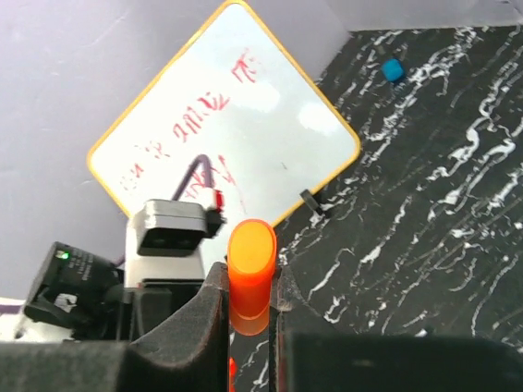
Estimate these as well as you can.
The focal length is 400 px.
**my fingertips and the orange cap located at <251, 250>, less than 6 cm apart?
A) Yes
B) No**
A) Yes

